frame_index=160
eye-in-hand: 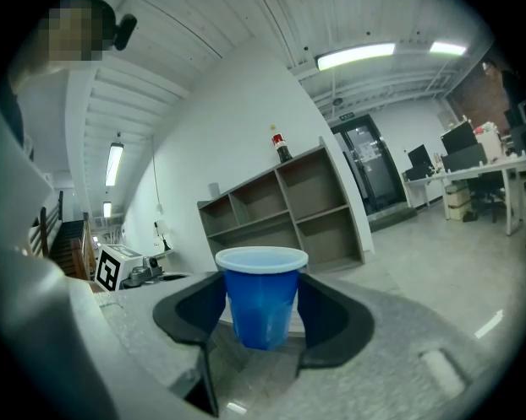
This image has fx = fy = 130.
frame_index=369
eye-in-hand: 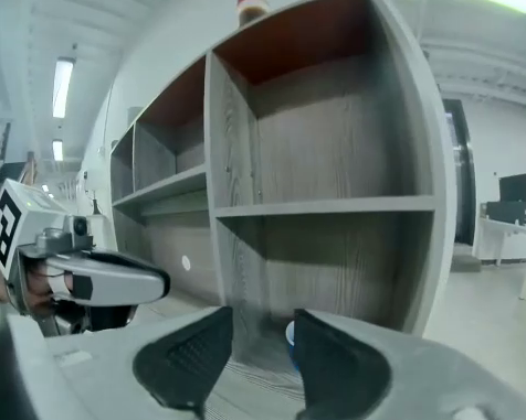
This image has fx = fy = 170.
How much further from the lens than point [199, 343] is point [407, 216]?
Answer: 14 centimetres
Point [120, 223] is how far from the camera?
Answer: 56 centimetres
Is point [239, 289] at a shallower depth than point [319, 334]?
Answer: No
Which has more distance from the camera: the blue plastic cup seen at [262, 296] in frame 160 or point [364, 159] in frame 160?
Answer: Point [364, 159] in frame 160
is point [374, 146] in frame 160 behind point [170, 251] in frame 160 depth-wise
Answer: Yes
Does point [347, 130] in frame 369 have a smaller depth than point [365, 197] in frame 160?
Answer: Yes
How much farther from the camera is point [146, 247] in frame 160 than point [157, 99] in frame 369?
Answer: 157 centimetres
